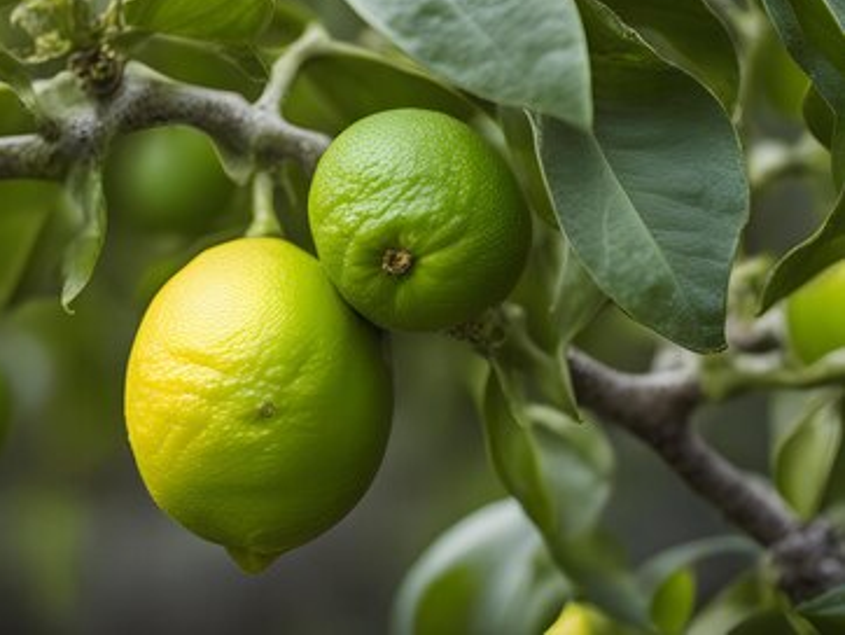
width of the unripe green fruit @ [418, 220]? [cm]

5.0

